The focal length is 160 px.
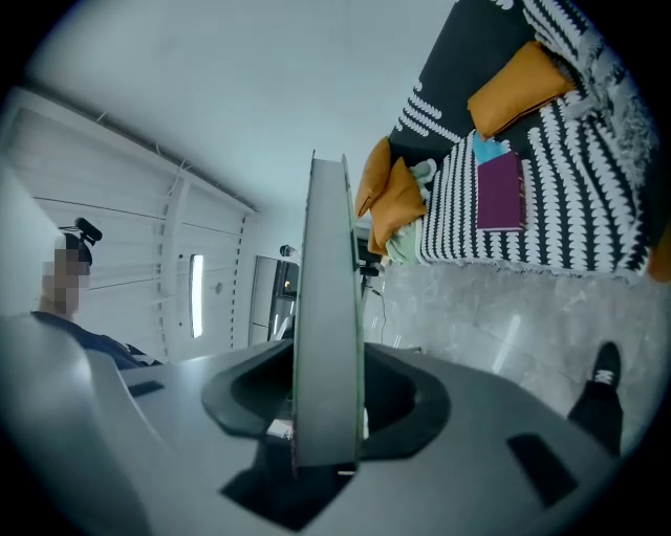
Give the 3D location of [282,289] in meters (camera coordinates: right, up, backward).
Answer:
(-1.100, -0.491, -3.787)

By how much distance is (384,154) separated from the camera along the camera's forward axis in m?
0.78

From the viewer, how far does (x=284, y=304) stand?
3841 mm

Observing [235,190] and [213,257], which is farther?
[213,257]

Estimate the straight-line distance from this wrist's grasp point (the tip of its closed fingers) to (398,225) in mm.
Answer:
964

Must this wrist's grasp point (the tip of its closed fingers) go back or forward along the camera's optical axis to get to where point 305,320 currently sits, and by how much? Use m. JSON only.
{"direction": "back", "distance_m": 0.019}

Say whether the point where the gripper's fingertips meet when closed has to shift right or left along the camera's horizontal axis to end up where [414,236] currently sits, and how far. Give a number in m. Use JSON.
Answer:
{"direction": "right", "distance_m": 0.528}

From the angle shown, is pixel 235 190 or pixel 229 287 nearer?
pixel 235 190

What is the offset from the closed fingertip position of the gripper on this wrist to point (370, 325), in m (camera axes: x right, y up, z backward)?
(0.744, -0.901, -2.471)

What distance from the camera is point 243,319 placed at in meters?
3.60

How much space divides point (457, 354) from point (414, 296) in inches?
28.98

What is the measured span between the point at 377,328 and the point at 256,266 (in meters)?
3.05

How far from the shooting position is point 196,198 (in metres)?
1.78

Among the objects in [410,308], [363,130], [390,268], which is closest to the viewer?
[363,130]

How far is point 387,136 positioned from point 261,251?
329.0 centimetres

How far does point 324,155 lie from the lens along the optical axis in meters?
1.14

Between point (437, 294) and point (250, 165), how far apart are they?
220.2 centimetres

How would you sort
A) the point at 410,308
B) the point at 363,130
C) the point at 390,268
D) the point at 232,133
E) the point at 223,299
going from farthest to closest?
the point at 223,299, the point at 390,268, the point at 410,308, the point at 232,133, the point at 363,130

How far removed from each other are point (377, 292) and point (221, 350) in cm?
370.4

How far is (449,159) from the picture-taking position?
597 mm

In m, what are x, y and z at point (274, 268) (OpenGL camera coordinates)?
(-1.285, 0.023, -3.711)

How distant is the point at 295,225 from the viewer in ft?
10.94

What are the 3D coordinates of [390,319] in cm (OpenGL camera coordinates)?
(79.5, -63.8, -187.3)

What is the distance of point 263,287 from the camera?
3.76m

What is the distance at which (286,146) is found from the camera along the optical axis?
1078mm

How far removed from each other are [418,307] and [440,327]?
359mm

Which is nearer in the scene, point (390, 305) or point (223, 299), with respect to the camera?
point (390, 305)
